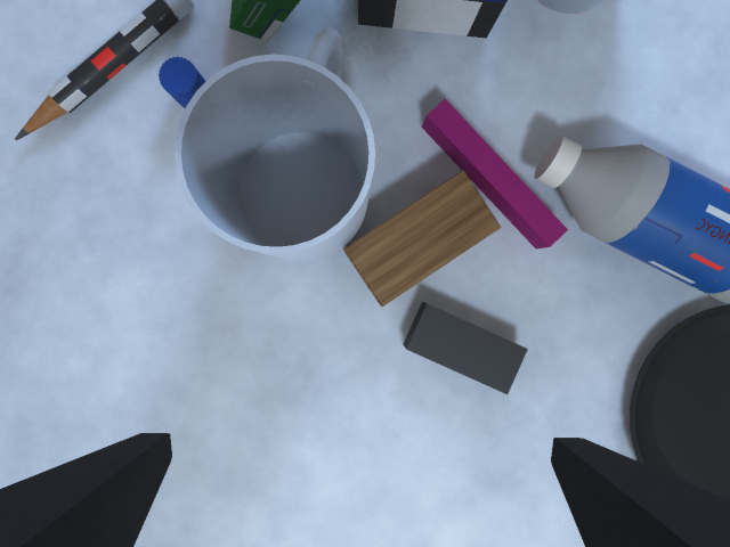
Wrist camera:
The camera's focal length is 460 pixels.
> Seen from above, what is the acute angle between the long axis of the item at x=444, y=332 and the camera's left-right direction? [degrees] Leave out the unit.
24
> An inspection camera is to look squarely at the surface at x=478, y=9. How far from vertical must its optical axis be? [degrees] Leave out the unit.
90
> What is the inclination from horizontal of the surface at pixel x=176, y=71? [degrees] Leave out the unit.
0
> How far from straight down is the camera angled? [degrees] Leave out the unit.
1
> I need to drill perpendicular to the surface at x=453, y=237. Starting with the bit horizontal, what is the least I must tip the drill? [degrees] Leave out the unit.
90
